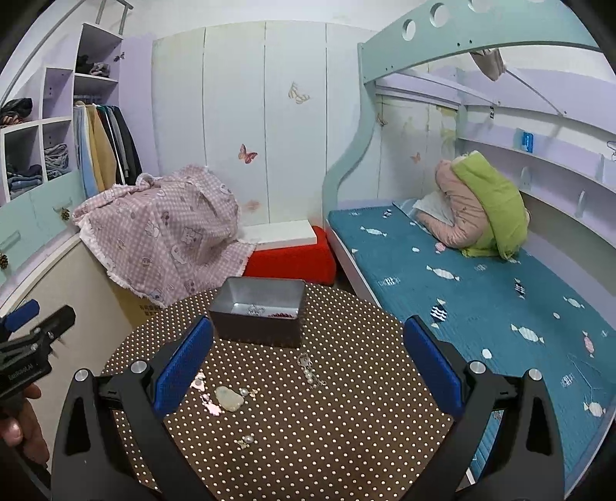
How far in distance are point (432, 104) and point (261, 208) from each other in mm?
1535

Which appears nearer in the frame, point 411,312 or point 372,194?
point 411,312

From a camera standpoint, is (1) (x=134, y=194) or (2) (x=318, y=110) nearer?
(1) (x=134, y=194)

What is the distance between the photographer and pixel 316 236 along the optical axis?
1530 millimetres

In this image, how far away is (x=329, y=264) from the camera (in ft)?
4.83

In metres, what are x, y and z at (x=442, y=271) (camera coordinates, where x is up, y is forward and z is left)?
(-0.099, 0.985, -0.628)

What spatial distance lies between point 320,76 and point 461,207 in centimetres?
116.7

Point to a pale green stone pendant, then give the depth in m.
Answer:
(229, 399), 0.259 m

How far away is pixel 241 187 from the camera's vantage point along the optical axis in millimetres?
1505

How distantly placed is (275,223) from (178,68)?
1.32 meters

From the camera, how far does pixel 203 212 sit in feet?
3.62

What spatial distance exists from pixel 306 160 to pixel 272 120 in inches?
13.79

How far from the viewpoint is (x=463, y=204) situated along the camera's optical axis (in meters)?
1.05

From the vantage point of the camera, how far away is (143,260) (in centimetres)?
80.5

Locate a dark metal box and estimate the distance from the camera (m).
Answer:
(257, 316), 0.325 m

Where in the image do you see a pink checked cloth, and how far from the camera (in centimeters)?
[166,231], 80.7 centimeters

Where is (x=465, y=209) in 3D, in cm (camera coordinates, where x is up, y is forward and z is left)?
(22.1, 104.4, -83.4)

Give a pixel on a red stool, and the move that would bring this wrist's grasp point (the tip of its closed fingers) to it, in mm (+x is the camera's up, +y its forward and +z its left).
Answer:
[293,256], offset (1, 1269, 88)

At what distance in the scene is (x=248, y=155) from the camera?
1413 millimetres

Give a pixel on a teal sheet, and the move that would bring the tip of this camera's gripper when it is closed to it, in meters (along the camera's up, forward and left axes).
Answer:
[481,293], offset (-0.148, 0.685, -0.750)

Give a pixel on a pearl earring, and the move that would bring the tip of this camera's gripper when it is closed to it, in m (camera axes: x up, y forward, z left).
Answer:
(245, 441), offset (-0.195, 0.082, 0.078)

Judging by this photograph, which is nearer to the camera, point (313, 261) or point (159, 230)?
point (159, 230)

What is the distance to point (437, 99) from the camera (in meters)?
1.34
